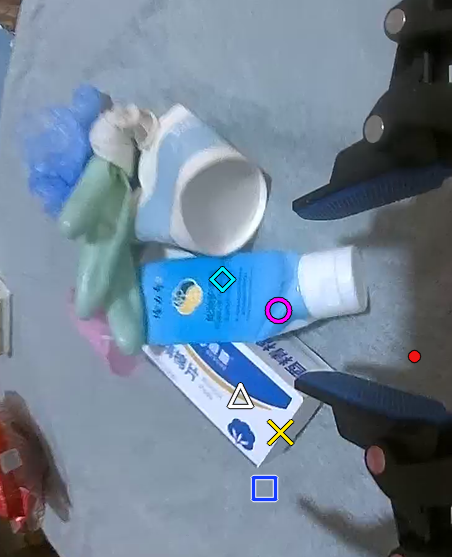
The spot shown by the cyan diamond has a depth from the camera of 18.4cm.
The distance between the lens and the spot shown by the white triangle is 17.6cm.
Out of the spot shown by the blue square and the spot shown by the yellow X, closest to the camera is the spot shown by the yellow X.
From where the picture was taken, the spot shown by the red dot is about 14.6cm away.
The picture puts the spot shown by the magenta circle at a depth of 15.8cm.
